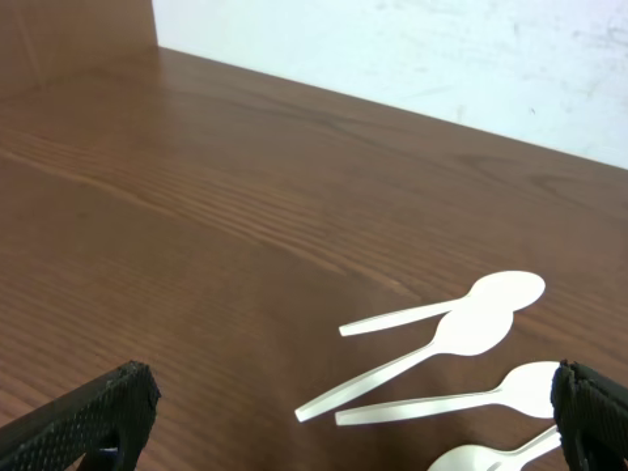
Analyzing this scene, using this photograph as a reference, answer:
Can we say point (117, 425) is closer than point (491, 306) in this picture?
Yes

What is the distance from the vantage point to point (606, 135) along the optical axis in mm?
513

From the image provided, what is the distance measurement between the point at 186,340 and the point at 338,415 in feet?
0.360

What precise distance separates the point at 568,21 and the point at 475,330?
0.399 metres

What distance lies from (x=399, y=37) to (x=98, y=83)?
0.402 m

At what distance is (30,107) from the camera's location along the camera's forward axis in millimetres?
516

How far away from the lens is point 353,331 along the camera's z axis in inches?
11.74

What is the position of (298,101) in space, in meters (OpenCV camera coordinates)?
(-0.020, -0.186, 0.593)

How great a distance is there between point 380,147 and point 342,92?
16.4 centimetres

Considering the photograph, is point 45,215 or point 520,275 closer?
point 520,275

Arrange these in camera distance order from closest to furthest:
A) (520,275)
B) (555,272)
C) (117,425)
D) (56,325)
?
(117,425) < (56,325) < (520,275) < (555,272)

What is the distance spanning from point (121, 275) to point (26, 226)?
102 millimetres

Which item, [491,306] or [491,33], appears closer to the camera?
[491,306]

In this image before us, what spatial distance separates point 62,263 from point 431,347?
0.906 feet

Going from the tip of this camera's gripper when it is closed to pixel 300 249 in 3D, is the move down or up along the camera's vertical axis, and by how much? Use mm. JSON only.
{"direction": "up", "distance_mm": 22}

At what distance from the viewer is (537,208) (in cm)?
43.6

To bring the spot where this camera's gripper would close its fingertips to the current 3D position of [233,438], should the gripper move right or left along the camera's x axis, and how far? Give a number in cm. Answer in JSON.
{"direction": "left", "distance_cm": 5.1}

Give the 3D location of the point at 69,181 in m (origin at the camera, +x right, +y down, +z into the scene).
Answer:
(-0.225, -0.050, 0.411)

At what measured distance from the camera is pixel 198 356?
276 mm

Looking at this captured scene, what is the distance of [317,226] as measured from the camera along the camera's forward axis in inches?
15.11

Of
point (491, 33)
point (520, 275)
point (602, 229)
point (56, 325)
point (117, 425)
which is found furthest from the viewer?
point (491, 33)

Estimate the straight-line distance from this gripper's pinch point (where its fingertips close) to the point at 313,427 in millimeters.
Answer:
168

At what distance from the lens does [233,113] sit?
0.550 m

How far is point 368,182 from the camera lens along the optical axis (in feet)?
1.473

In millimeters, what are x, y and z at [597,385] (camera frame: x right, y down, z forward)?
(54, 29, 76)

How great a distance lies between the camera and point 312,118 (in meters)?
0.556

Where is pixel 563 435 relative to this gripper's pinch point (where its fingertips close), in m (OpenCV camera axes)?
(0.047, 0.010, -0.007)
